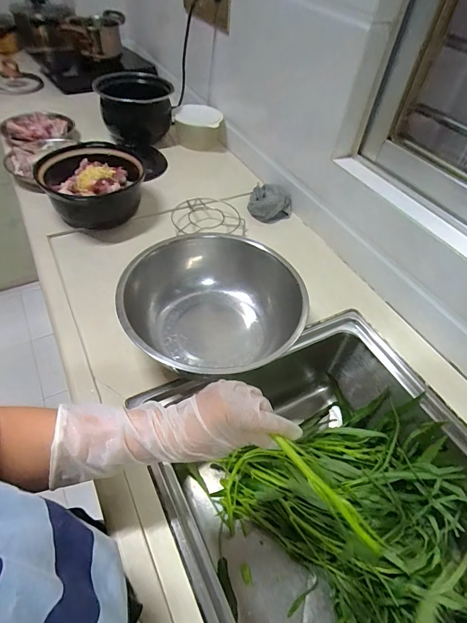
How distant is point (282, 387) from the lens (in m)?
0.78

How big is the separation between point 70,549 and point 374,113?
2.475 ft

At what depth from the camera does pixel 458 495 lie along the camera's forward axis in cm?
52.8

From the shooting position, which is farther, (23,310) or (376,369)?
(23,310)

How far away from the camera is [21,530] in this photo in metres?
0.21

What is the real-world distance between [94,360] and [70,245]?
1.012ft

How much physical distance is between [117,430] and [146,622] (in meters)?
0.19

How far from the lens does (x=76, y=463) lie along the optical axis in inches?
12.73

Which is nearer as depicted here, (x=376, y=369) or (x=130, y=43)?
(x=376, y=369)

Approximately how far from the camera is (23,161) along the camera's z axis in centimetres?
86.8

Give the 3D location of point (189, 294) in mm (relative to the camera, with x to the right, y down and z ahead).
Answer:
(-80, -30, 643)

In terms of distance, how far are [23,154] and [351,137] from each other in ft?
2.48

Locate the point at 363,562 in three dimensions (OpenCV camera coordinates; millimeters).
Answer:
(187, 363, 517)

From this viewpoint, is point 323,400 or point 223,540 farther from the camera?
point 323,400

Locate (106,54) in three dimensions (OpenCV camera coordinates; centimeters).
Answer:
(-44.0, -88.6, 123.5)

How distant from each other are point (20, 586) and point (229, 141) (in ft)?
3.54

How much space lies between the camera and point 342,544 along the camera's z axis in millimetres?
531

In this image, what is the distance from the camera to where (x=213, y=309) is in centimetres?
63.7

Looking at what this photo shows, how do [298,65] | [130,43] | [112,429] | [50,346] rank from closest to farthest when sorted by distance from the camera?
1. [112,429]
2. [298,65]
3. [130,43]
4. [50,346]

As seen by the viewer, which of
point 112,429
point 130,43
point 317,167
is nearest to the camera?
point 112,429

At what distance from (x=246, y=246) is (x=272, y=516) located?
0.45 metres

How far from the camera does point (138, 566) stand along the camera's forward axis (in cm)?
37.3

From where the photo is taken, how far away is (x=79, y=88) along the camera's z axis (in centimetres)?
122.8
